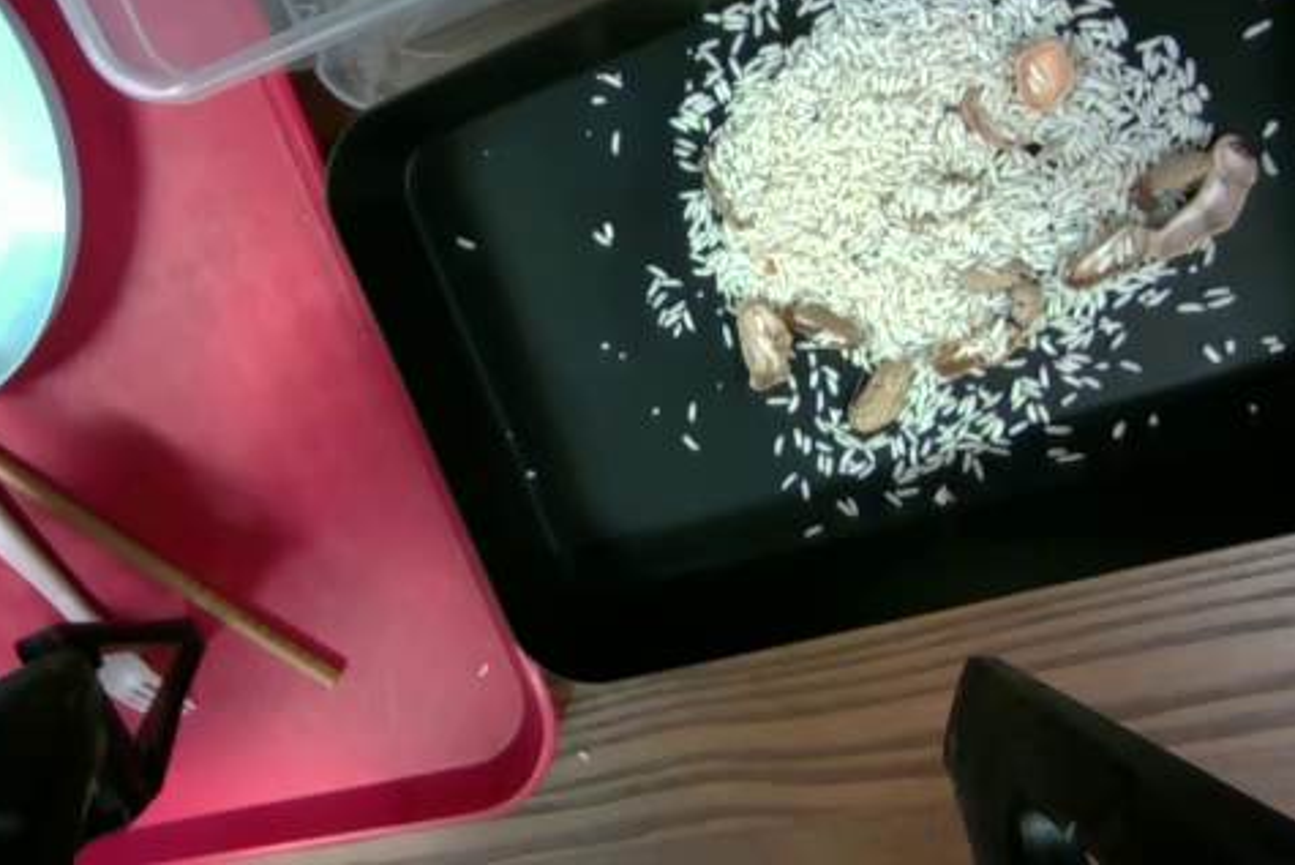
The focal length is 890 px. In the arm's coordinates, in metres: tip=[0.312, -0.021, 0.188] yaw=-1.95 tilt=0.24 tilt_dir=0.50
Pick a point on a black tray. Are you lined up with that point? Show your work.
Black tray: at (655, 566)
Where the gripper would land: (641, 319)
Error right in the image ≈ 0.008 m
Error up in the image ≈ -0.086 m
Image right, in the arm's axes = (cos(yaw), sin(yaw)) = (cos(-1.95), sin(-1.95)) = (-0.370, -0.929)
Image up, in the arm's axes = (-sin(yaw), cos(yaw)) = (0.929, -0.370)
Move = error right · image right + error up · image up = 0.008 · (-0.370, -0.929) + (-0.086) · (0.929, -0.370) = (-0.083, 0.024) m
Goal = tip + move = (0.312, -0.021) + (-0.083, 0.024) = (0.229, 0.003) m
Distance to move = √((-0.083)² + 0.024²) = 0.086 m
Lined up (within 0.02 m)? 0.086 ≥ 0.02, so no
